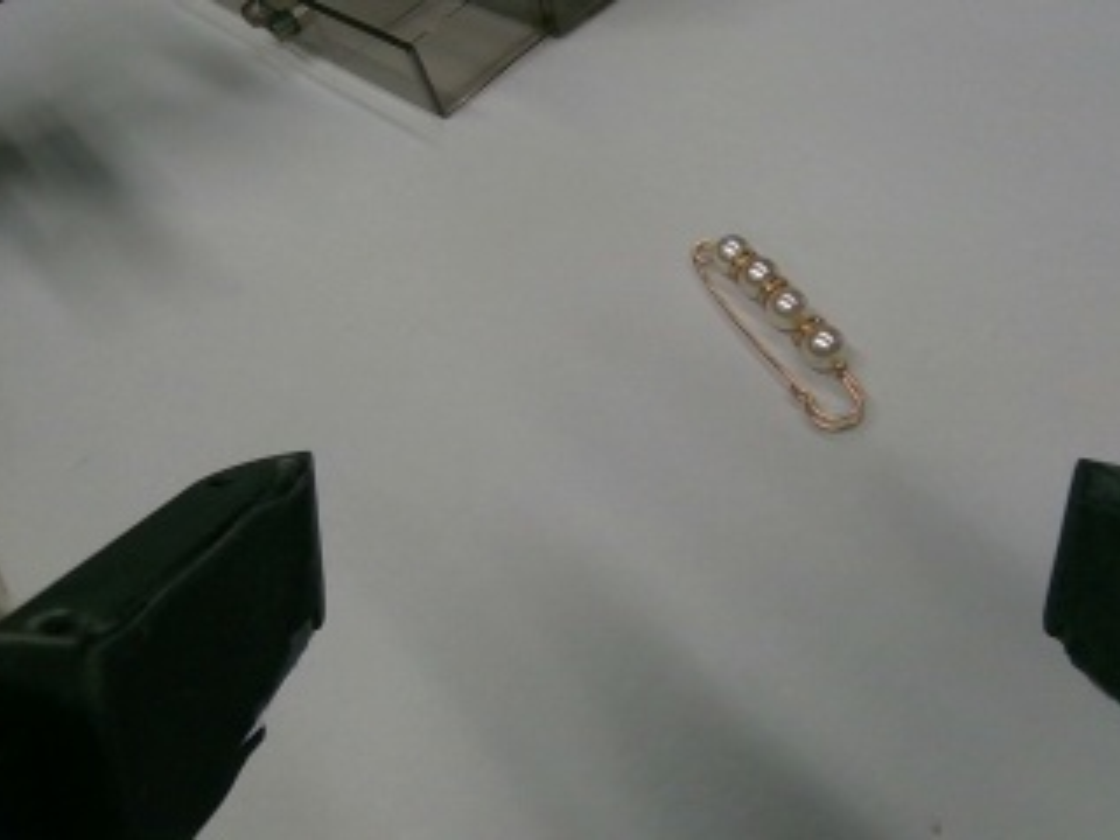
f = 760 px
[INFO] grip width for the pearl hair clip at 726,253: 17 millimetres
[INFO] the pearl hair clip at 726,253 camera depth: 222 millimetres
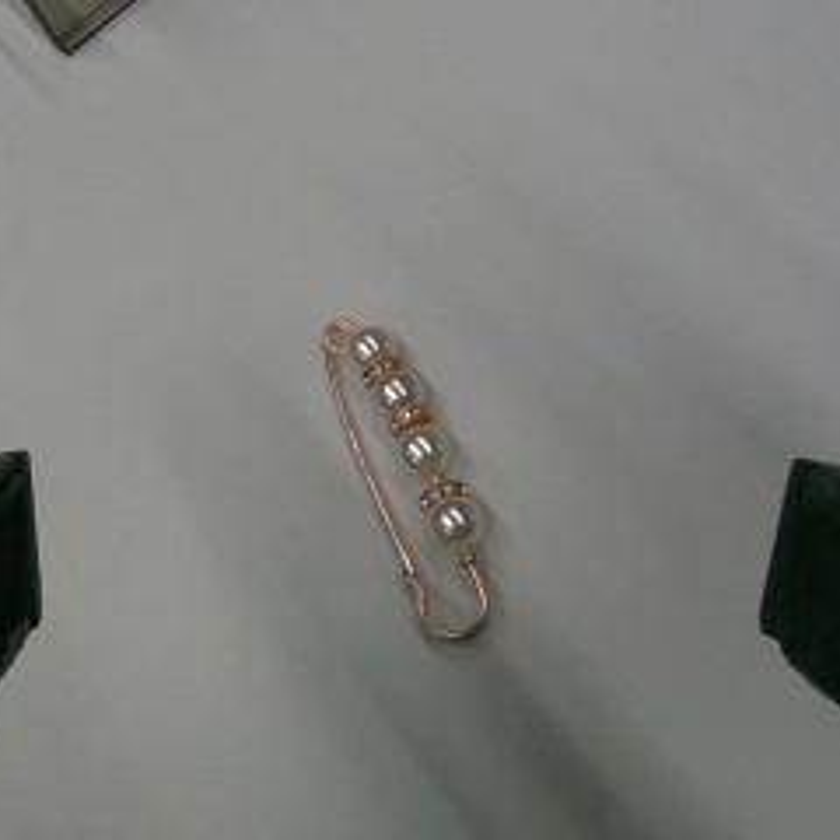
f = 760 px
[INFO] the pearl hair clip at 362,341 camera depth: 175 millimetres
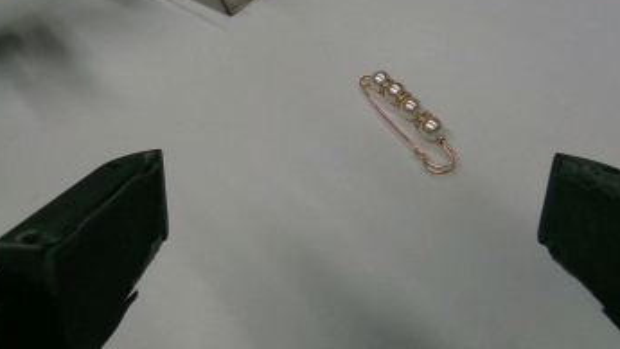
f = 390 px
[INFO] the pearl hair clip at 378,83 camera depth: 216 millimetres
